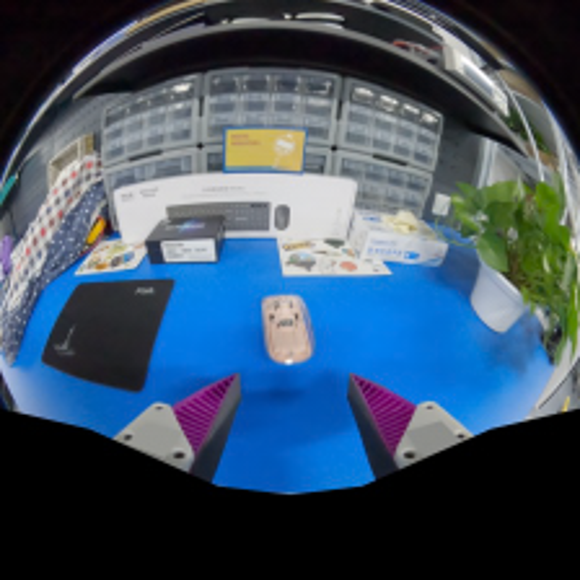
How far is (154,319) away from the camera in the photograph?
0.909 ft

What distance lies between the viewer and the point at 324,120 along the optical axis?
0.374 metres

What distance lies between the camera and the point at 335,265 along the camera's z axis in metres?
0.419

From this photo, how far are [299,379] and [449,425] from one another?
0.606ft

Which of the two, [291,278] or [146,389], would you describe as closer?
[146,389]

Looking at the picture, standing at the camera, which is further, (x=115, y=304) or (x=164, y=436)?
(x=115, y=304)

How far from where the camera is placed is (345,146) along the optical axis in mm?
414

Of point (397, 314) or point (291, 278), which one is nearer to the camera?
point (397, 314)

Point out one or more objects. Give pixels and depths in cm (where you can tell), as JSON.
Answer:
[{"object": "small beige computer mouse", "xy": [288, 327], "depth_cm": 27.2}, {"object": "flat black rectangular mouse mat", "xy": [110, 330], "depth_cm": 24.8}, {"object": "small dark box", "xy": [187, 244], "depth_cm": 36.6}, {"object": "white pot", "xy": [495, 301]}, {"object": "yellow-orange panel", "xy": [262, 151], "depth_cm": 35.8}, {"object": "long white box", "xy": [234, 213], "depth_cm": 43.2}]

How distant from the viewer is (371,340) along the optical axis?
0.285m

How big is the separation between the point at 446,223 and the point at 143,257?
1.019 m

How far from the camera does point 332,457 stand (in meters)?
0.168

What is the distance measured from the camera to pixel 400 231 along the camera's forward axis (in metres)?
0.414

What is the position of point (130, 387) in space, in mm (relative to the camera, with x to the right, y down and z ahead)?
(-184, 113, 193)

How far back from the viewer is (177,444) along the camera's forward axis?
0.067 metres

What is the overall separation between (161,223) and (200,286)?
0.602ft

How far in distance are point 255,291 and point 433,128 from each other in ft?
1.937

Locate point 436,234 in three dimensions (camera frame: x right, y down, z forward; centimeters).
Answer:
(35.0, -13.2, 45.1)
